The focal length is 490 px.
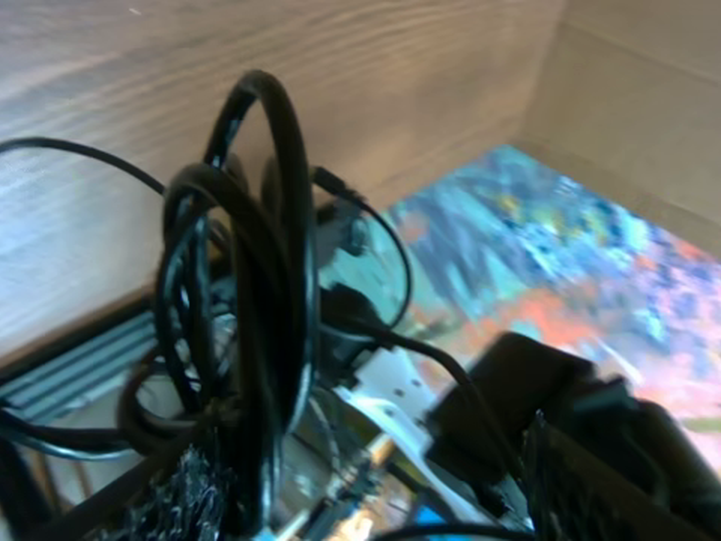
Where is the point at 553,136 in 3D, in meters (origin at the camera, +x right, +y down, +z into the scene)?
(0.320, -0.223, 0.793)

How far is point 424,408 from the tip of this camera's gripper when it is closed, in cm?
32.6

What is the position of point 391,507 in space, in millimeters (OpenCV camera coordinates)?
(109, 821, 1683)

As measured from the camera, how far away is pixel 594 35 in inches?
26.73

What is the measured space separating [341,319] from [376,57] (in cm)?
25.6

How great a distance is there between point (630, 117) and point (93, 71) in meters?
0.69

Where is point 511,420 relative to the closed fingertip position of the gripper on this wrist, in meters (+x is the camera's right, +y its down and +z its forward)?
(0.070, 0.038, 0.137)

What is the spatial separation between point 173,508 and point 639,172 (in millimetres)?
811

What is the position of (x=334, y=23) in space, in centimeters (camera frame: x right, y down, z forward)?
(-2.2, -20.7, 41.0)

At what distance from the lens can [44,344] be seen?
38.9 centimetres

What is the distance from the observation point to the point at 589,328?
931mm

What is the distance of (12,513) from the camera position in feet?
1.10

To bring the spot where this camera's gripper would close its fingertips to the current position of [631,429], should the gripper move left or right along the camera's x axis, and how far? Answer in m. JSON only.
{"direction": "right", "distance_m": 0.109}

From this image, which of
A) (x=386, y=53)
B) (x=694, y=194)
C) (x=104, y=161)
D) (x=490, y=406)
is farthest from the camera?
(x=694, y=194)

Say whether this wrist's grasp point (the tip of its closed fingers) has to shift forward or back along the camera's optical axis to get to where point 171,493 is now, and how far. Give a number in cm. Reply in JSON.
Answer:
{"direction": "back", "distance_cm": 2.4}

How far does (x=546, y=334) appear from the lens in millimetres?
1020

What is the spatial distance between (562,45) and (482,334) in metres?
0.66

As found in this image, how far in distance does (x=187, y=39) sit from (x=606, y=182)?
0.67 metres

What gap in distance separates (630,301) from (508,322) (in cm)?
29.2

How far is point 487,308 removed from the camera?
1116 mm

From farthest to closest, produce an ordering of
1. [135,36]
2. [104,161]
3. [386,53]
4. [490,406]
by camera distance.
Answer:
1. [386,53]
2. [104,161]
3. [135,36]
4. [490,406]

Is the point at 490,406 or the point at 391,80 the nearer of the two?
the point at 490,406

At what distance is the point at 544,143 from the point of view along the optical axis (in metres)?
0.81

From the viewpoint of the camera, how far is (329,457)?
1373 millimetres

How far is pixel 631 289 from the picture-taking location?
82.8cm

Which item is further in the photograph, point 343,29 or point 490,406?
point 343,29

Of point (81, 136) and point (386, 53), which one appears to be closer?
point (81, 136)
